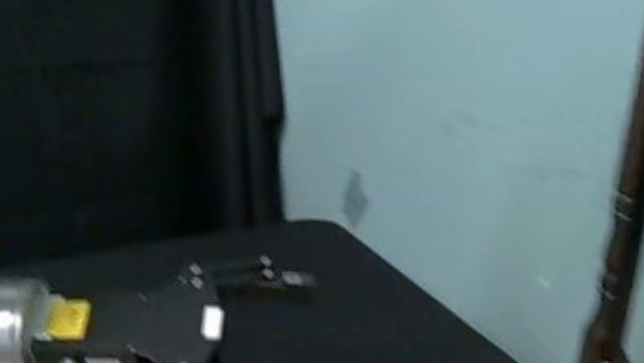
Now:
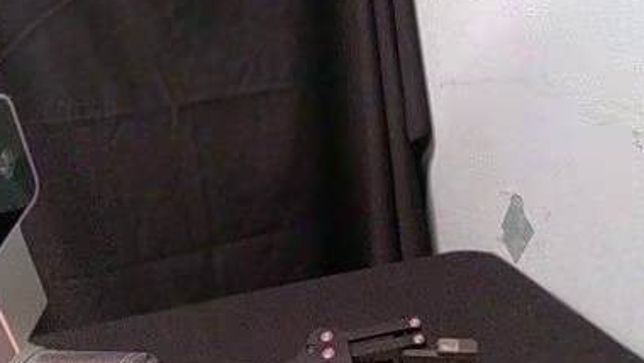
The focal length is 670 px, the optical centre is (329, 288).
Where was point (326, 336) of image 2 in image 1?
[195, 269]
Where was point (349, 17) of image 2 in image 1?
out of view
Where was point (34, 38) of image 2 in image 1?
out of view
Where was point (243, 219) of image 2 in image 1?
[103, 182]
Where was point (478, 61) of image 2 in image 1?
[326, 52]
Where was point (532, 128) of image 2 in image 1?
[369, 114]
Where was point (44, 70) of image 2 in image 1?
out of view
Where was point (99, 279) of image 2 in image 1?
out of view
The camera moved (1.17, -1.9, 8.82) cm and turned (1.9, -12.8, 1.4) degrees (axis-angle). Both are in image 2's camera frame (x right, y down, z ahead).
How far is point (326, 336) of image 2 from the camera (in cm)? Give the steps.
Same point in image 1: (195, 269)
Lens distortion: small
Without the rotation = (195, 269) rotated by (-1.9, 12.8, -1.4) degrees = (346, 293)
Shift in y = 293 − 336 = -43 px
Pixels from centre = 293 − 288 = 5 px
Depth = (focal length × move down − pixels from centre × move ahead) / shift = (670 × (-1.9) − 5 × 8.82) / (-43) = (-1273 − 44.1) / (-43) = -1317.1 / (-43) = 30.6 cm
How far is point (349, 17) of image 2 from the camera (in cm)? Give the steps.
Same point in image 1: out of view, so can't triangulate
Depth by eye ≈ 86.4 cm
